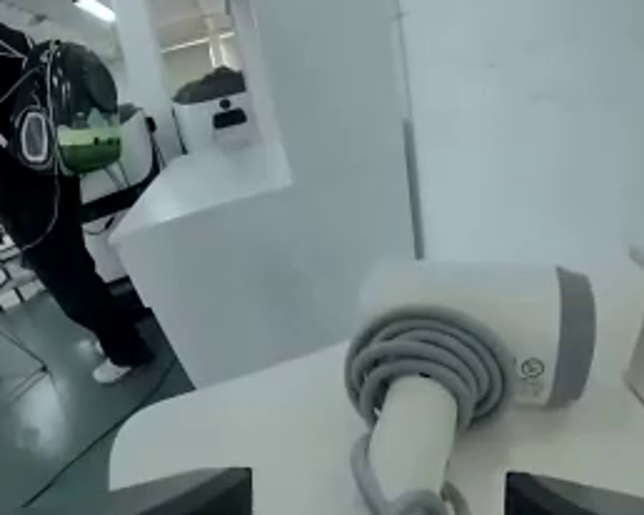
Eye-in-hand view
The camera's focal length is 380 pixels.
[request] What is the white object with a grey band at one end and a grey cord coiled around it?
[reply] It is a hair dryer.
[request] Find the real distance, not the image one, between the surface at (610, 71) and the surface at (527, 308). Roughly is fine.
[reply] 12 inches
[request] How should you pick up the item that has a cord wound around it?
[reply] Grip it firmly around its smooth body or handle, and take care not to snag or pull loose the coiled cord.
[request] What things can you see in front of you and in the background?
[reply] I can see a hair dryer with its cord wrapped around it, a white table, white panels, and a person in dark trousers standing in the background.
